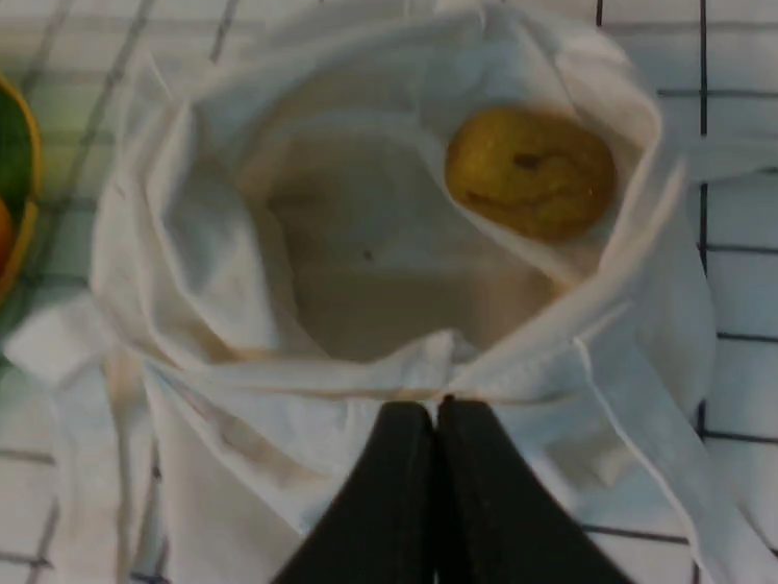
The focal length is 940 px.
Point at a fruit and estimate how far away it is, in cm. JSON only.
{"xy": [530, 172], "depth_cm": 37.2}
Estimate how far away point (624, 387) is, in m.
0.327
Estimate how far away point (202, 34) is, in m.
0.521
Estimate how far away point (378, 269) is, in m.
0.408
